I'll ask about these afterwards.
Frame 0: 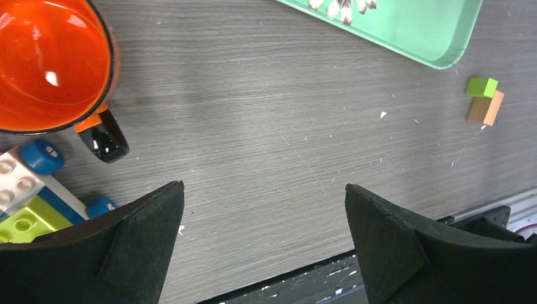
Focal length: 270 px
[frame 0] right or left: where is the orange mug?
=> Left
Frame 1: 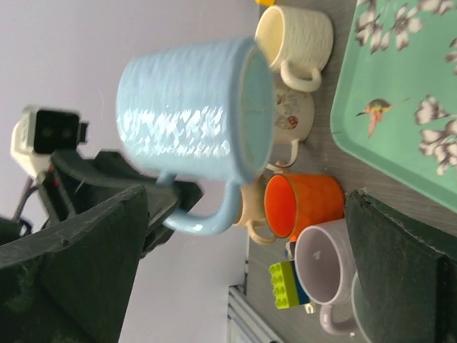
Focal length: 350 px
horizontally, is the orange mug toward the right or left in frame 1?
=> Right
